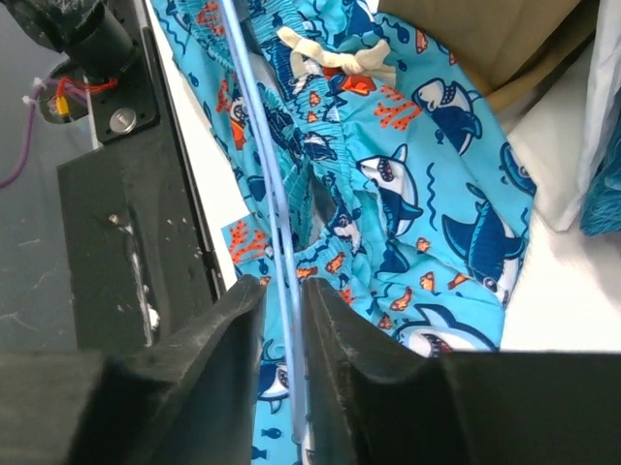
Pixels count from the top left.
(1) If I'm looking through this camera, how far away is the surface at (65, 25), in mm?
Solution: roughly 349 mm
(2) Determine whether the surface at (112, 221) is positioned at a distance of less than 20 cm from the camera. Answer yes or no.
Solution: no
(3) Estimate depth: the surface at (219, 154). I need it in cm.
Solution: roughly 39.6 cm
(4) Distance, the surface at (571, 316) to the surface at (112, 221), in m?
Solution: roughly 0.390 m
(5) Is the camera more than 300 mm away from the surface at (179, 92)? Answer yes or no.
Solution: yes
